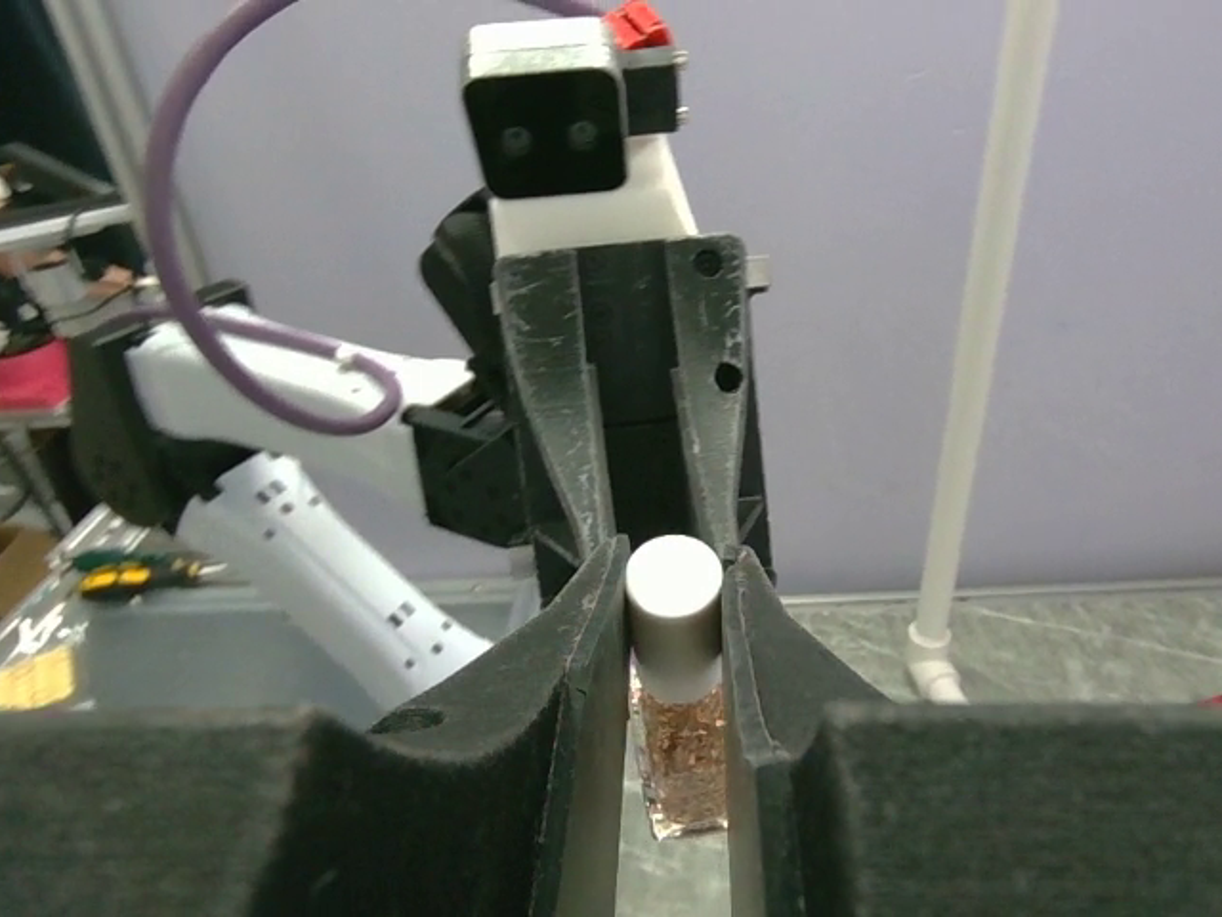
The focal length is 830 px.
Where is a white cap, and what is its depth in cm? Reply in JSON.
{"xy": [673, 568], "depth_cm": 13.0}
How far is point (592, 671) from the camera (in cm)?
9.1
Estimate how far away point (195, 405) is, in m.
0.407
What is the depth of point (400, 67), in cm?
58.7
